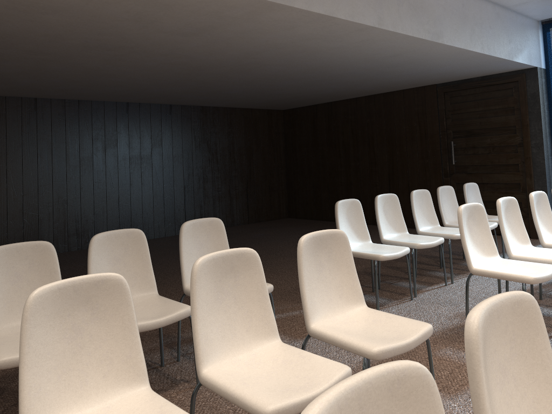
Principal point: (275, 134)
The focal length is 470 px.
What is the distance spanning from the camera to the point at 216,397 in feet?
8.52

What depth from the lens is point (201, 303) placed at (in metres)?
1.94

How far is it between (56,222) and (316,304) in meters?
6.31

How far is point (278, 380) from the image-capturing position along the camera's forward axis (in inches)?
70.4

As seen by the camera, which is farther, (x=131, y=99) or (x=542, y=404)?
(x=131, y=99)

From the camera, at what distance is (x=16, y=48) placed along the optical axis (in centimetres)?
445

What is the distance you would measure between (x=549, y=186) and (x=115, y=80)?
20.4 ft

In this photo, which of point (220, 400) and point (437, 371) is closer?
point (220, 400)

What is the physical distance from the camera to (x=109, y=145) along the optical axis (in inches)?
321

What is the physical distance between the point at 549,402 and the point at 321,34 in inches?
143

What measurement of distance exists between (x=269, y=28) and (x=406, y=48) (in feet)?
6.00

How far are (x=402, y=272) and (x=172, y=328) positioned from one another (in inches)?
104

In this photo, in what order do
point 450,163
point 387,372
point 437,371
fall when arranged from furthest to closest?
point 450,163
point 437,371
point 387,372

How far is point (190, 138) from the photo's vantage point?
9194 millimetres

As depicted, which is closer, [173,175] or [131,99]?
[131,99]

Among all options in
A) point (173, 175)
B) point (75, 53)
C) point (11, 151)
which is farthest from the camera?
point (173, 175)

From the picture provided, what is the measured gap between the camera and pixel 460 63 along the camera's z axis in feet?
20.4

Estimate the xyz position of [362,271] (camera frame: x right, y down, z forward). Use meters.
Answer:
(0.97, 1.55, 5.30)

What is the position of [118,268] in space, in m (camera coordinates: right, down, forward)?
(-0.98, 0.84, 2.94)

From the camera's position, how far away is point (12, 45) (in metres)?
4.33

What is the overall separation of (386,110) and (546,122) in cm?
265

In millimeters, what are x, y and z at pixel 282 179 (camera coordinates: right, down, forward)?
(140, 1021, 10669)

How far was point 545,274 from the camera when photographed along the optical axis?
10.1ft
